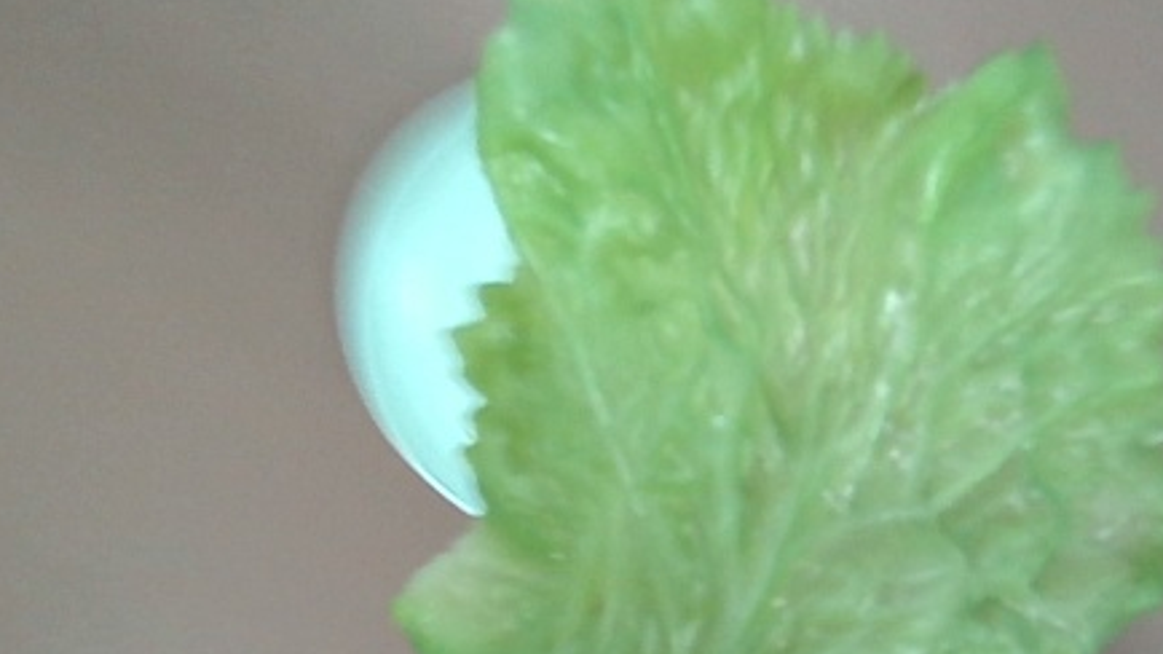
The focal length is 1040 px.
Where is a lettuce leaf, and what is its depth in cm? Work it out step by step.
Position in the image: (818, 368)
Opposite edges: (414, 580), (1100, 145)
Apparent span = √((1100 - 414)² + (580 - 145)²) = 812 px
Actual span ≈ 10.7 cm
Distance from the camera = focal length · actual span / apparent span = 1040 · 10.7 / 812 = 13.7 cm
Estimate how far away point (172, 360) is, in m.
0.49
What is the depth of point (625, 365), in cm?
12.7
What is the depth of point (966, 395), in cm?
13.1
